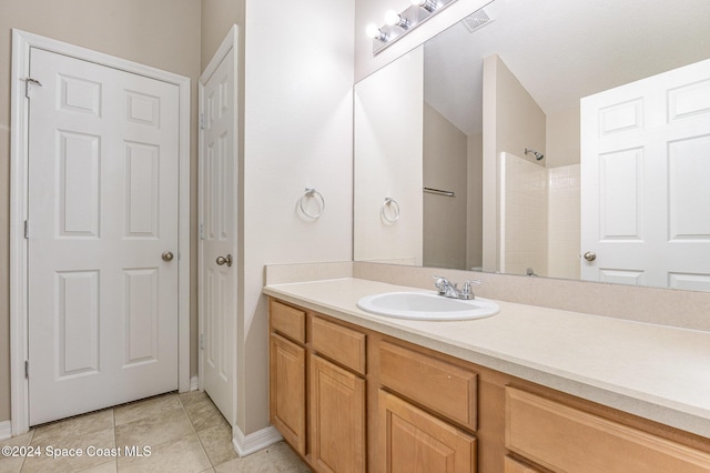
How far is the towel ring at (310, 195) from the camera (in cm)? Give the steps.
Opposite edges: (311, 187), (312, 219)
True size ≈ 17.0 cm
Size in the image = √((312 - 311)² + (219 - 187)²) = 32 px
Focal length ≈ 330 px
Distance from the camera = focal length · true size / size in the image = 330 · 17.0 / 32 = 175.3 cm
